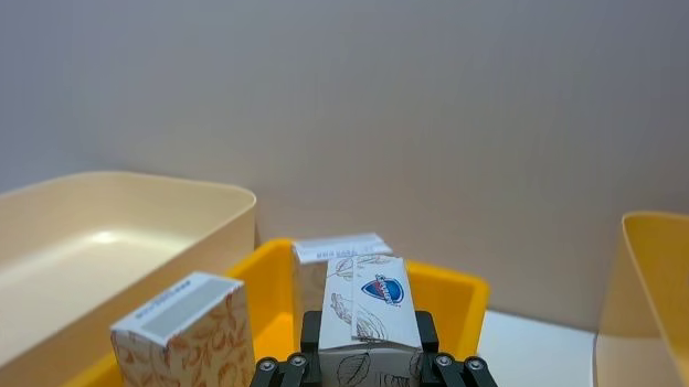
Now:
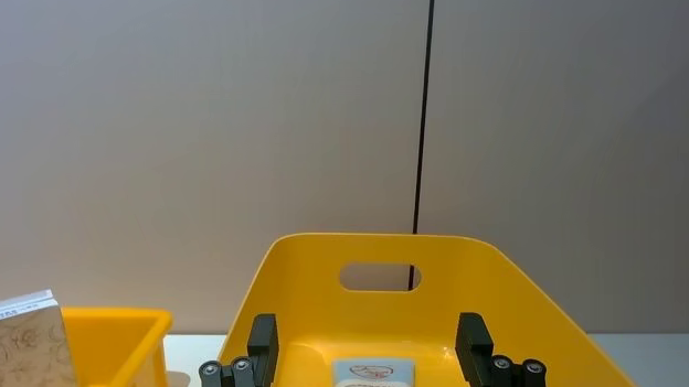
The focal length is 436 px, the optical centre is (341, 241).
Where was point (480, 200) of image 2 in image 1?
out of view
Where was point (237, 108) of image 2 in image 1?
[602, 43]
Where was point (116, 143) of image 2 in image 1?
[439, 83]
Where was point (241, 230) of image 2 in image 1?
[561, 198]
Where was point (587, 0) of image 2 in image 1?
out of view
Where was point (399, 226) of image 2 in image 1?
out of view
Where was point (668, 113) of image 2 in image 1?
out of view
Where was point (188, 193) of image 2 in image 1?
[507, 147]
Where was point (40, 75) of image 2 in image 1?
[377, 5]
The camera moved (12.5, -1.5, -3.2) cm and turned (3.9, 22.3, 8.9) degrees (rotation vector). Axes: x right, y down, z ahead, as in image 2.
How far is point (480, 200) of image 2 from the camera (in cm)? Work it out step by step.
Same point in image 1: out of view, so can't triangulate
Estimated depth ≈ 42.5 cm
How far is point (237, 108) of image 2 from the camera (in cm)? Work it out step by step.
Same point in image 1: (602, 43)
Lens distortion: small
Corrected for the turn = (602, 43) rotated by (-3.9, -22.3, -8.9) degrees = (378, 79)
Disparity in x = 378 - 237 = 141 px
Pixels from centre = 378 - 341 = 37 px
Depth = (focal length * move right - pixels from centre * move ahead) / disparity = (436 * 12.5 - 37 * (-3.2)) / 141 = (5450 - (-118.4)) / 141 = 5568.4 / 141 = 39.5 cm
